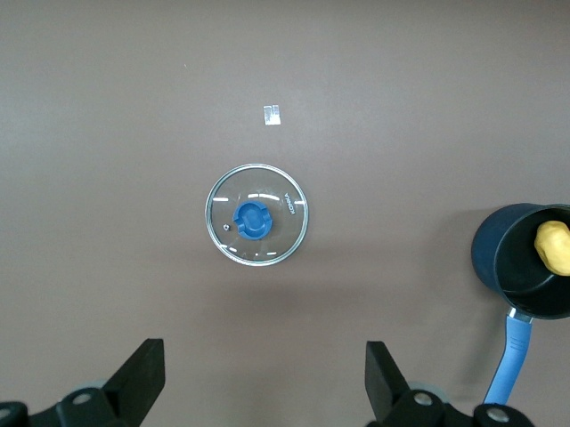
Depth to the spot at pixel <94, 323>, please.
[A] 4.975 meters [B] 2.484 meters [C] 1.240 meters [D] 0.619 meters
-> D
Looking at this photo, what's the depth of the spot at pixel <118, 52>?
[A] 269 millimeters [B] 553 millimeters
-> B
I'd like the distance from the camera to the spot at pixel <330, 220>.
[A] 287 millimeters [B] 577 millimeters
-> B
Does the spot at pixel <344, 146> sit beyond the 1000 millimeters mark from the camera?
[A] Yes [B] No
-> B
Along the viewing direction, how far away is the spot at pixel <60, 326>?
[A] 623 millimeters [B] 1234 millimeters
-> A
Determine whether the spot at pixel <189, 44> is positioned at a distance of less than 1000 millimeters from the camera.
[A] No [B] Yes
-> B
